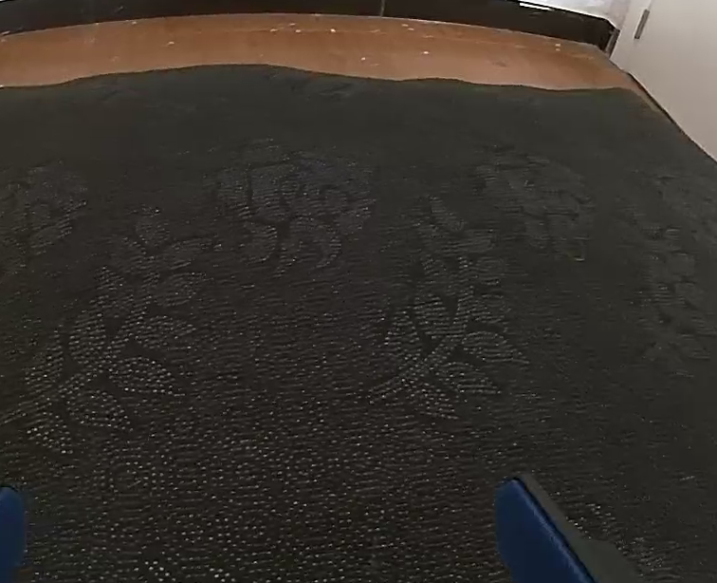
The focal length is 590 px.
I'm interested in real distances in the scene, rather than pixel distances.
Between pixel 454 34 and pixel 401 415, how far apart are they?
1540 mm

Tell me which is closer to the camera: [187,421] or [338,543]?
[338,543]

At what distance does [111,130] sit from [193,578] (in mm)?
275

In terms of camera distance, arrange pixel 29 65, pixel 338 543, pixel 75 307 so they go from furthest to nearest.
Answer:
pixel 29 65 → pixel 75 307 → pixel 338 543

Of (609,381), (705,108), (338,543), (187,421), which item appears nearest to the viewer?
(338,543)

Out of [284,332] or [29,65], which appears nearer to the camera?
[284,332]

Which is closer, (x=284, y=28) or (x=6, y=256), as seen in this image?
(x=6, y=256)

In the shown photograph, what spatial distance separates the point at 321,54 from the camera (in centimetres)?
133.2

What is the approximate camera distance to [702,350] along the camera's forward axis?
30.9cm

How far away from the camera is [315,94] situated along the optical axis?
395 mm

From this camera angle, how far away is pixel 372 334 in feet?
0.886

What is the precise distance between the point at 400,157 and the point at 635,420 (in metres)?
0.210

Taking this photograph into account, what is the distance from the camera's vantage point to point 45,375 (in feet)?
0.732

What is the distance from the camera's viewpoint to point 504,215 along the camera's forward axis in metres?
0.345

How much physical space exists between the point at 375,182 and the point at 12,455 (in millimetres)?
244

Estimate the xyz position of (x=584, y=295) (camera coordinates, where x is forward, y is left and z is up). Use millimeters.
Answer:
(315, -130, -1)

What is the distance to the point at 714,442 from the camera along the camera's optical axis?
26.8 cm

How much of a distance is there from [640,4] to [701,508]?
1.763 metres

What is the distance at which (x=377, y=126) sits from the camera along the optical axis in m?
0.380

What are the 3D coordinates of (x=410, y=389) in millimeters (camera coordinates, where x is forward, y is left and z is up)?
(255, -23, -43)

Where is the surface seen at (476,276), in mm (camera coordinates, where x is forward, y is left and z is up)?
(308, -64, 8)

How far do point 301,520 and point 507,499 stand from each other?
121 mm

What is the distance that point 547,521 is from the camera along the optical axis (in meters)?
0.094
